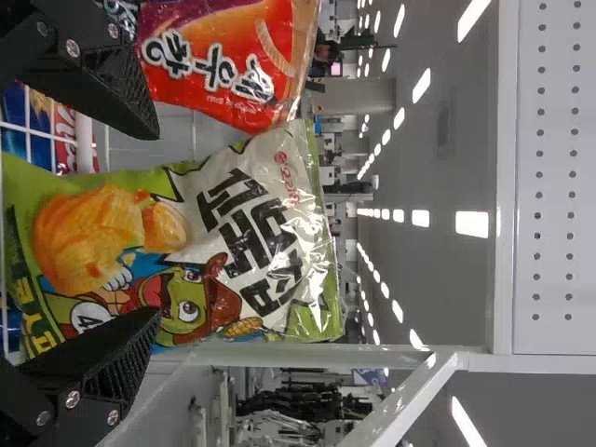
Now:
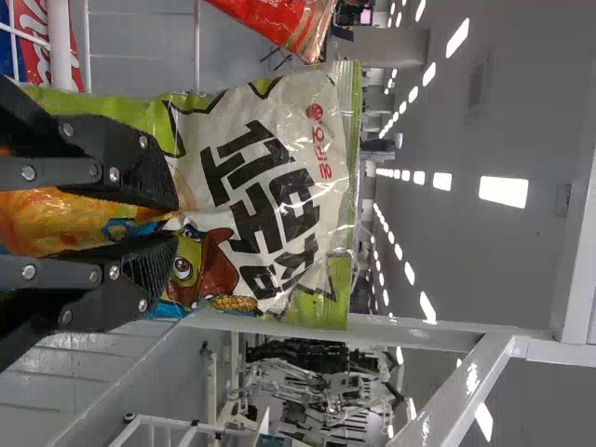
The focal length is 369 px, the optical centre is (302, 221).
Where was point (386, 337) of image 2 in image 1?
[355, 361]
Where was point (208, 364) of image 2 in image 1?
[197, 421]
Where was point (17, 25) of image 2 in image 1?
[55, 132]
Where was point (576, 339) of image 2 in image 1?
[504, 349]
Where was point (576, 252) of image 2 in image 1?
[495, 281]
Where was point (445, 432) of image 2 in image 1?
[391, 420]
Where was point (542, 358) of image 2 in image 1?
[481, 368]
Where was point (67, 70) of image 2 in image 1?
[89, 160]
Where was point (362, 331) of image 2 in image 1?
[336, 357]
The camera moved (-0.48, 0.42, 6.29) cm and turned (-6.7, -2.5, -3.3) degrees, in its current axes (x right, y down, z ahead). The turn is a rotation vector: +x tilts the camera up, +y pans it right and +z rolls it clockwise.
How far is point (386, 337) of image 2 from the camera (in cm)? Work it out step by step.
Same point in image 1: (355, 361)
Lens distortion: small
Without the rotation = (355, 361) rotated by (6.7, 2.5, 3.3) degrees = (363, 317)
Disparity in x = 363 - 386 = -23 px
Pixels from centre = 363 - 302 = 61 px
Depth = (focal length * move right - pixels from centre * move ahead) / disparity = (369 * (-0.48) - 61 * 6.29) / (-23) = (-177.12 - 383.69) / (-23) = -560.81 / (-23) = 24.4 cm
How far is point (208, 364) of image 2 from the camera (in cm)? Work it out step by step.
Same point in image 1: (197, 421)
Lens distortion: small
Without the rotation = (197, 421) rotated by (6.7, 2.5, 3.3) degrees = (210, 361)
Disparity in y = 361 - 364 = -3 px, too small to triangulate
Depth by eye: about 296.2 cm
